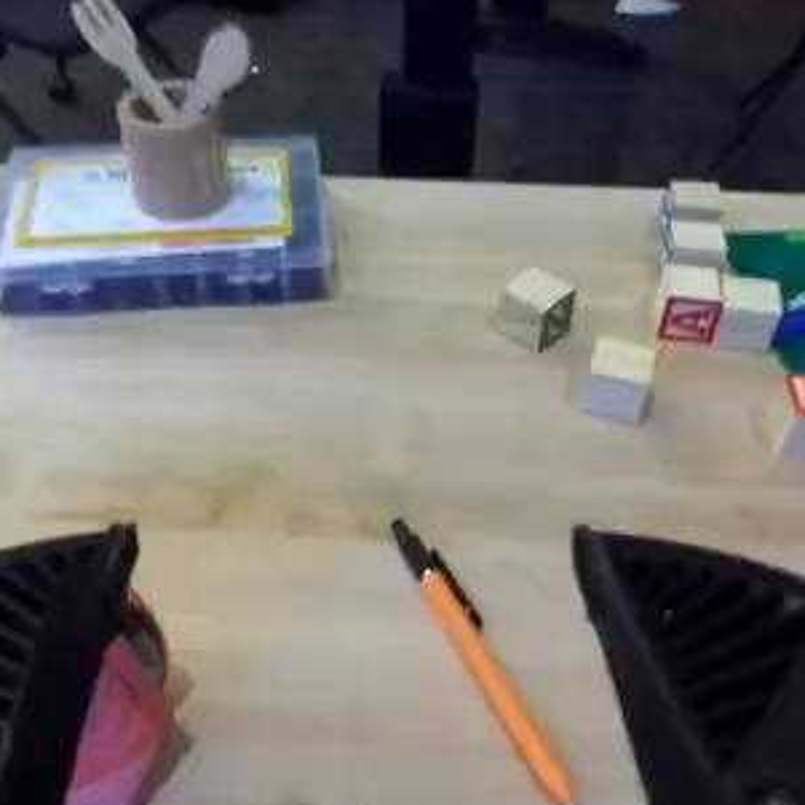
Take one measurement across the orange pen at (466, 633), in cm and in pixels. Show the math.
Physical span ~ 14.4 cm
Endpoints: (398, 520), (570, 804)
Apparent span = sqrt((570 - 398)**2 + (804 - 520)**2) = 332 px
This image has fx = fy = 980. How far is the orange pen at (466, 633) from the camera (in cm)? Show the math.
Depth = focal length * physical span / apparent span = 980 * 14.4 / 332 = 42.5 cm
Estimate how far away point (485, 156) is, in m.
2.456
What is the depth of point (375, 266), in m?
0.600
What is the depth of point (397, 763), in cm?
38.0
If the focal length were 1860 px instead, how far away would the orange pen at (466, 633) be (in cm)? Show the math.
Depth = focal length * physical span / apparent span = 1860 * 14.4 / 332 = 80.7 cm
